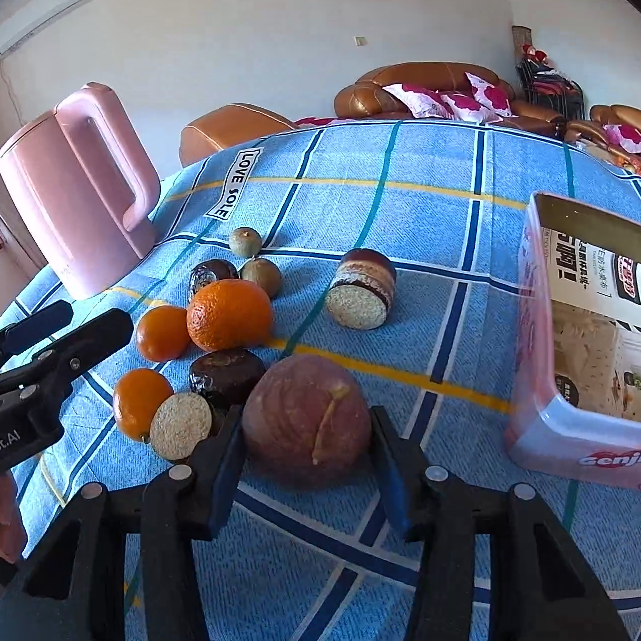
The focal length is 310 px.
1. After a left-right flip of the picture, where would the pink kettle sit relative to the purple-brown fruit at column 306, row 417: right or left?
Right
2. Would it be wrong to say the pink kettle is in the left half of the picture?
No
3. In a NumPy image array indexed as img[row, col] with row 0 at the top, is the row index of the pink kettle larger than that of the purple-brown fruit at column 306, row 417?
No
4. Tearing strips off a print of this image starting at its top, which of the purple-brown fruit at column 306, row 417 or the pink kettle is torn away first?
The pink kettle
5. If depth is the z coordinate along the optical axis, pointing away from the lens, is the depth of the pink kettle lower than that of the purple-brown fruit at column 306, row 417?
No
